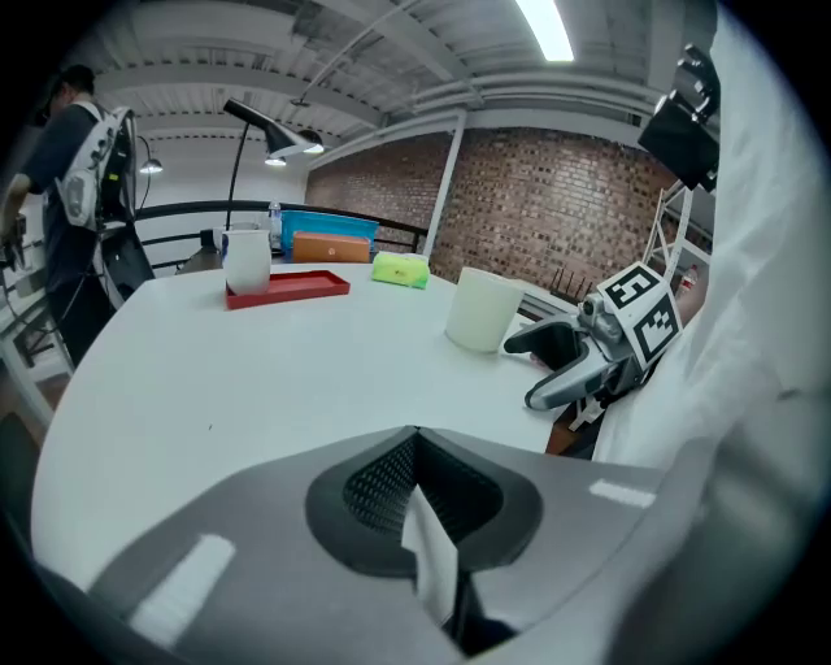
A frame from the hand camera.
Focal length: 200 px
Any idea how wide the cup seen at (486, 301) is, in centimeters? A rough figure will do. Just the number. 8
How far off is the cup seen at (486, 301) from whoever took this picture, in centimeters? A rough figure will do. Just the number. 23
